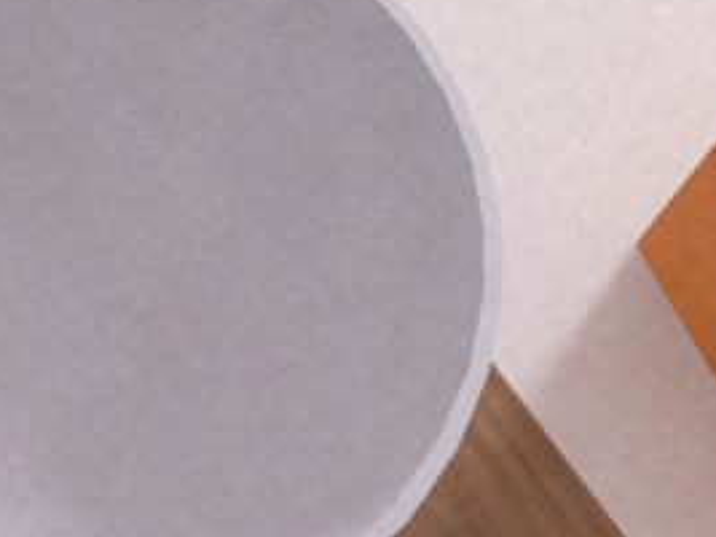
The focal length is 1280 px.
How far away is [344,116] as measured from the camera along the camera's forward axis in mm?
239

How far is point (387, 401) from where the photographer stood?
0.214 meters

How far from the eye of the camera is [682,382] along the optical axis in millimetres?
264

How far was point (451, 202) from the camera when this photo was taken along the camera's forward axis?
0.218m

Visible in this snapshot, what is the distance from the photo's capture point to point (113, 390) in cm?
23.1
